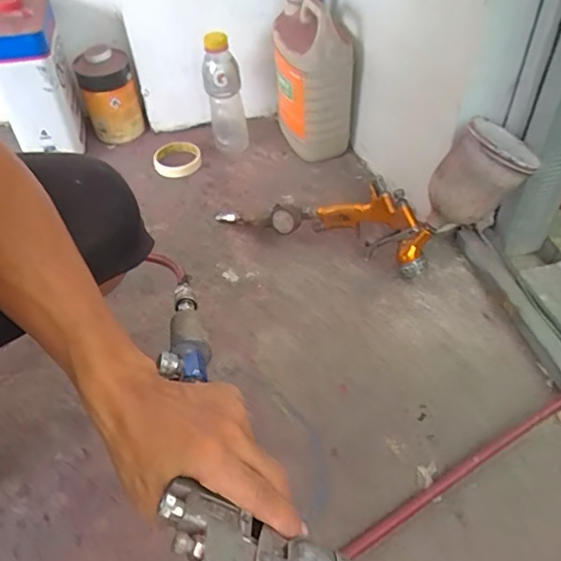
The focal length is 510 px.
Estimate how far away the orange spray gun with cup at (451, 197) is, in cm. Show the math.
Opposite edges: (321, 228), (499, 125)
True span: about 28.6 cm
Span in pixels = sqrt((499 - 321)^2 + (228 - 125)^2) = 206 px
Depth = focal length * true span / span in pixels = 510 * 28.6 / 206 = 70.8 cm
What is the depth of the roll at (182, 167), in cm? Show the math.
Opposite edges: (152, 160), (202, 160)
True span: about 9.3 cm
Span in pixels = 202 - 152 = 50 px
Depth = focal length * true span / span in pixels = 510 * 9.3 / 50 = 94.9 cm
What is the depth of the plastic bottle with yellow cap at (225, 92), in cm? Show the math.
Opposite edges: (215, 31), (233, 154)
True span: about 22.4 cm
Span in pixels = sqrt((233 - 215)^2 + (154 - 31)^2) = 124 px
Depth = focal length * true span / span in pixels = 510 * 22.4 / 124 = 92.1 cm
